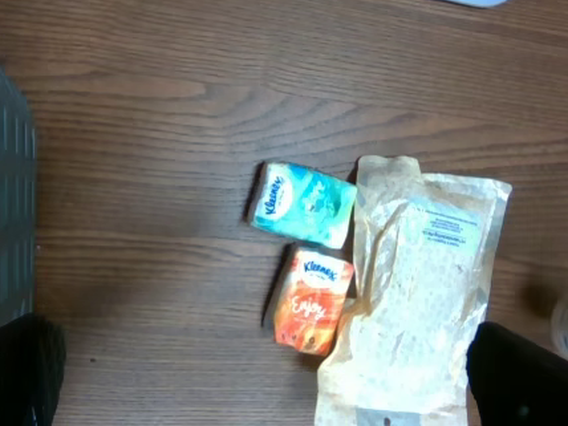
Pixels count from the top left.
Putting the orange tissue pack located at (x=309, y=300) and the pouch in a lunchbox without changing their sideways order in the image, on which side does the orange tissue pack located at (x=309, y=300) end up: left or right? left
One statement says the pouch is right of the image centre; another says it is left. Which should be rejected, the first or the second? the second
